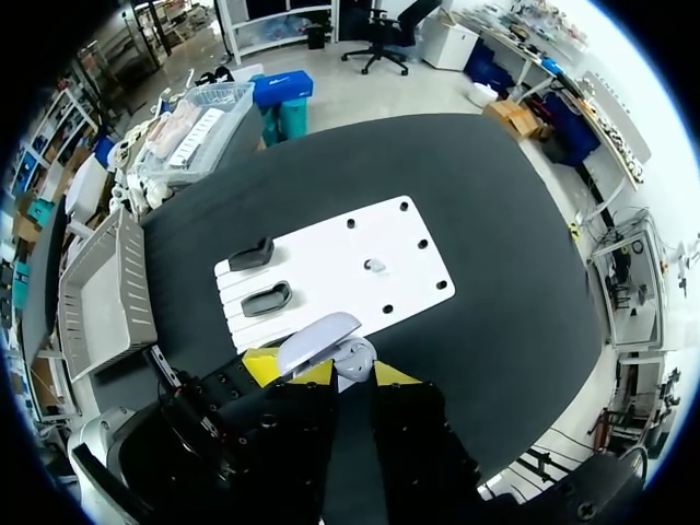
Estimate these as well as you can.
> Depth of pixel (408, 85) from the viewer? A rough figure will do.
Its depth is about 150 cm.
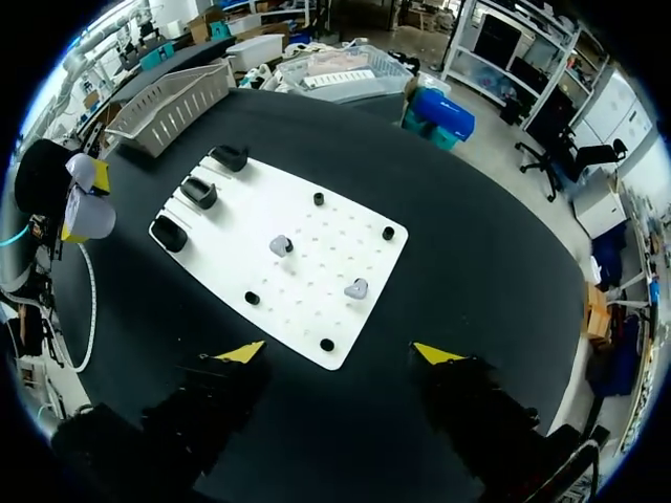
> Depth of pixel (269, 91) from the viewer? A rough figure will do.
Its depth is about 33 cm.
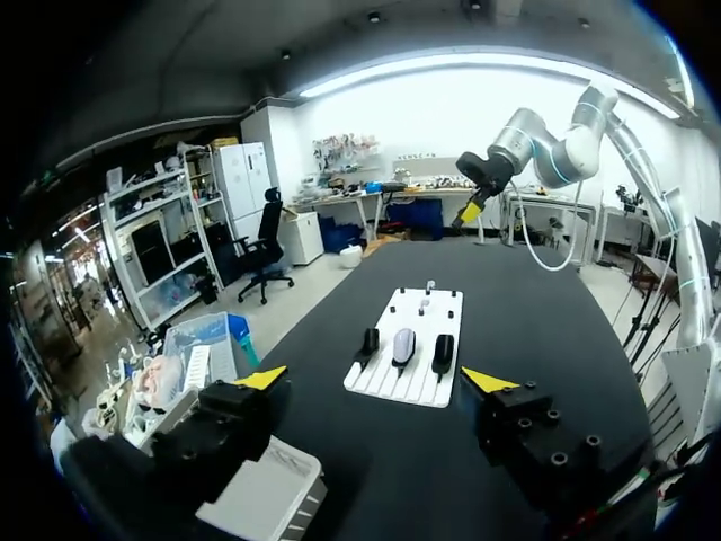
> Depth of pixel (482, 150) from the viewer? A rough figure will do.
Its depth is about 249 cm.
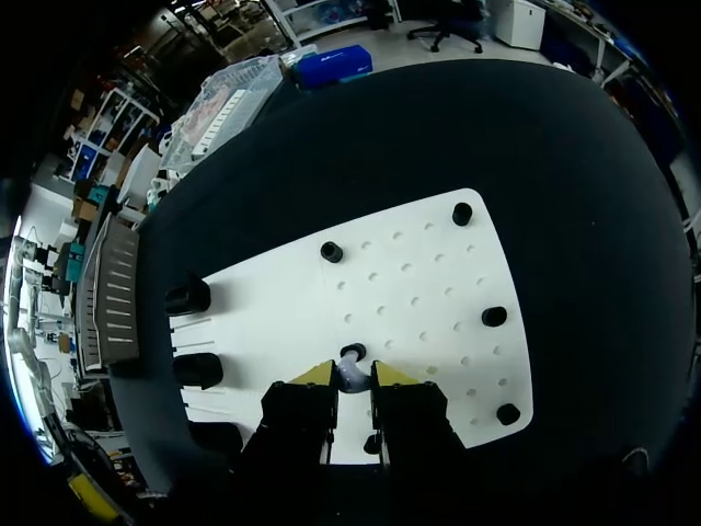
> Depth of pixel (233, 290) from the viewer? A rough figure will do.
Its depth is about 16 cm.
